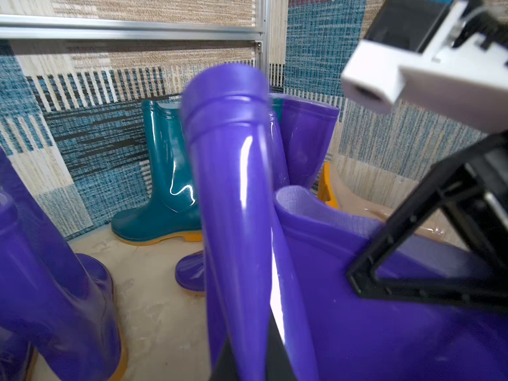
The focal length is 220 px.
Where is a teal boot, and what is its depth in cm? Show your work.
Position in the image: (156, 221)
Edge pixels: (147, 100), (157, 241)
Size in pixels = √((157 - 147)² + (241 - 100)²) = 141 px
Physical size ≈ 27.1 cm
Depth = focal length · physical size / size in pixels = 220 · 27.1 / 141 = 42.3 cm
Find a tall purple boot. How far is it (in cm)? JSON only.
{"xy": [40, 288], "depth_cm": 16.8}
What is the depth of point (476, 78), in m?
0.090
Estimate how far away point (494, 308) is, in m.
0.086
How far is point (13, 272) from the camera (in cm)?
15.1
